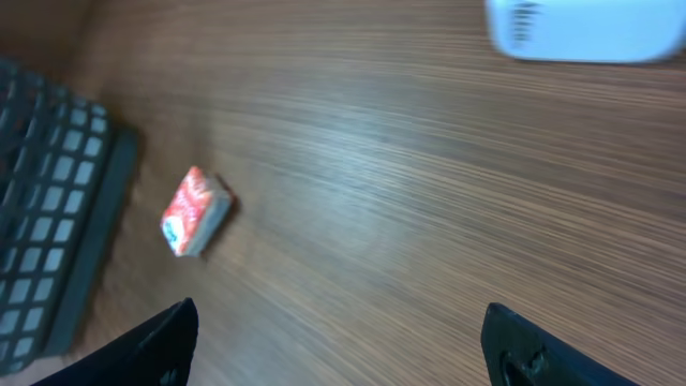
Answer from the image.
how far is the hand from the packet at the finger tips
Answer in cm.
26.5
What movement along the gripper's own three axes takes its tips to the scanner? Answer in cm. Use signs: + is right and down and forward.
(12.8, -7.5, 12.9)
